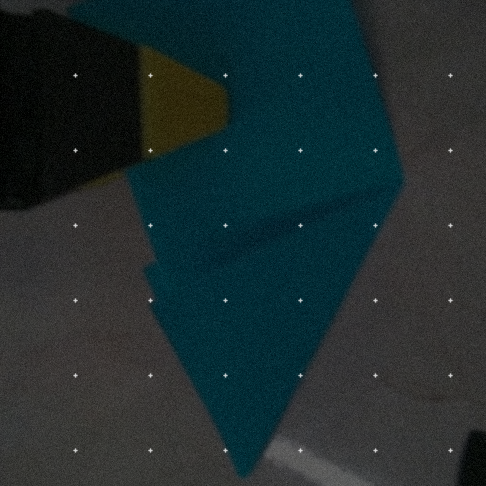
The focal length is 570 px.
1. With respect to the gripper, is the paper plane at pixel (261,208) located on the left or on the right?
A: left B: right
B
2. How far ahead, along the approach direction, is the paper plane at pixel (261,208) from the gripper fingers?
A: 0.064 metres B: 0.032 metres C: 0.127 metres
C
